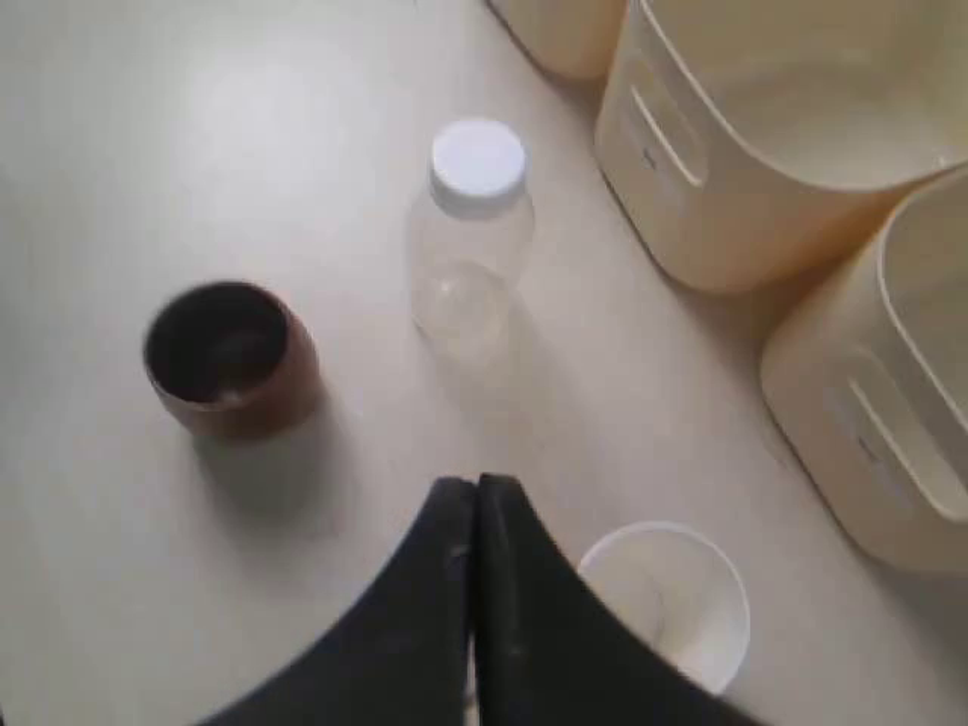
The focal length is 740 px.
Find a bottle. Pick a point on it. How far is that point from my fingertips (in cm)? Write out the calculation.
Where the fingertips would meet: at (478, 529), depth ≈ 12.0 cm
Bottle: at (472, 227), depth ≈ 30.9 cm
Ahead = object depth − fingertip depth = 30.9 − 12.0 = 18.9 cm
Right of the fingertips ≈ -0.3 cm
Down from the fingertips ≈ -7.5 cm
Total distance = √(ahead² + right² + down²) = √(18.9² + (-0.3)² + (-7.5)²) = 20.3 cm
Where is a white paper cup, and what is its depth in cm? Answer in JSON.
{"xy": [666, 605], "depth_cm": 37.8}
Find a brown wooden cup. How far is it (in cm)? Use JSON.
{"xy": [230, 357], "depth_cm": 38.3}
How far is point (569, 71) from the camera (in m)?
0.494
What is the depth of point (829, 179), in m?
0.484
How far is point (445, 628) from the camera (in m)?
0.075
